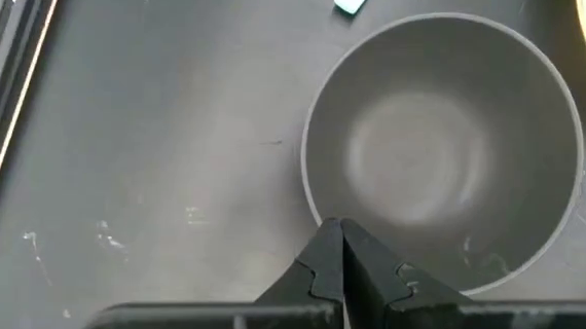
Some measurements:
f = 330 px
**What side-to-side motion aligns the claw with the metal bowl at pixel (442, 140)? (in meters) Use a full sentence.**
The lateral offset of the metal bowl at pixel (442, 140) from the gripper fingertips is 0.085 m right.

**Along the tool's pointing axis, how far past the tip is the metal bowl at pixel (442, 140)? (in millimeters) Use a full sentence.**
Only counting the approach direction, the metal bowl at pixel (442, 140) is forward of the fingertip plane by 139 mm.

